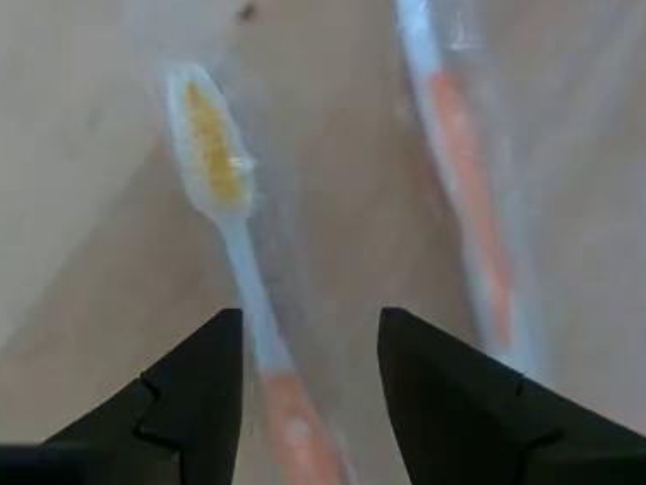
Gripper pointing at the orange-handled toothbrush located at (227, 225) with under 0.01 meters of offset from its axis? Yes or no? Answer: no
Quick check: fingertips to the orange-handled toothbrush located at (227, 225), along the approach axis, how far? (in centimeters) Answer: 1.6
